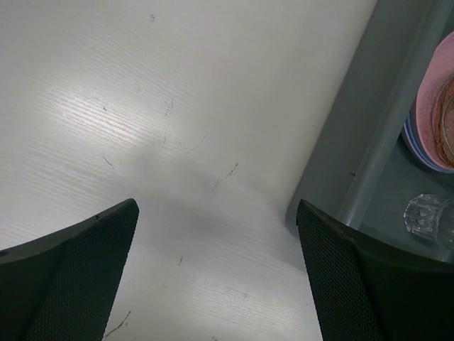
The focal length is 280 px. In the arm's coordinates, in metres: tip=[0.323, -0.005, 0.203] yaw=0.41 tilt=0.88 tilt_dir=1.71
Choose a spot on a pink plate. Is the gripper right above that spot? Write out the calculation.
Pink plate: at (440, 69)
Spot straight below the gripper: (174, 180)
Gap right in the picture: about 0.357 m
Gap up in the picture: about 0.150 m
Picture right, in the arm's axes = (cos(yaw), sin(yaw)) = (cos(0.41), sin(0.41)) = (0.917, 0.399)
Picture up, in the arm's axes = (-sin(yaw), cos(yaw)) = (-0.399, 0.917)
Move = gap right * picture right + gap up * picture up = 0.357 * (0.917, 0.399) + 0.150 * (-0.399, 0.917) = (0.268, 0.280) m
Target = tip + move = (0.323, -0.005) + (0.268, 0.280) = (0.591, 0.275) m
Length of the move = sqrt(0.268^2 + 0.280^2) = 0.388 m
Lined up (within 0.02 m)? 0.388 >= 0.02, so no
